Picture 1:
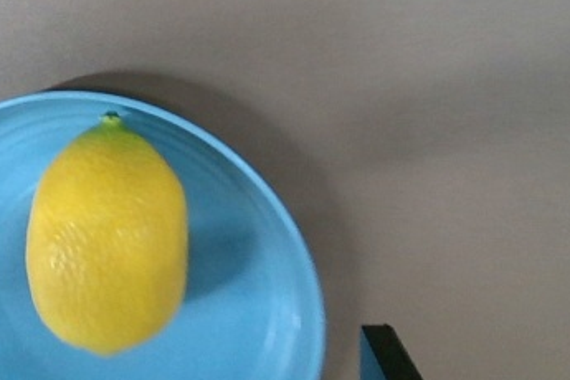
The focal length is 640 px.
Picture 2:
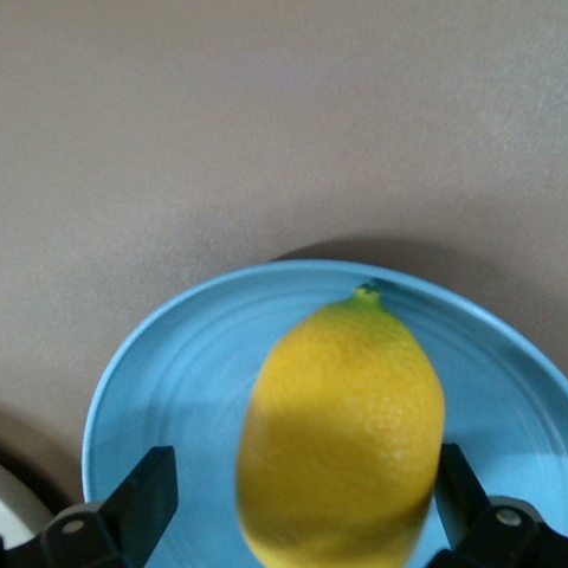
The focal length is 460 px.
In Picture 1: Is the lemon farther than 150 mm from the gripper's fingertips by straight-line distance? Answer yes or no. No.
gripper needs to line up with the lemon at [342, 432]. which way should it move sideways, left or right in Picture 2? Right.
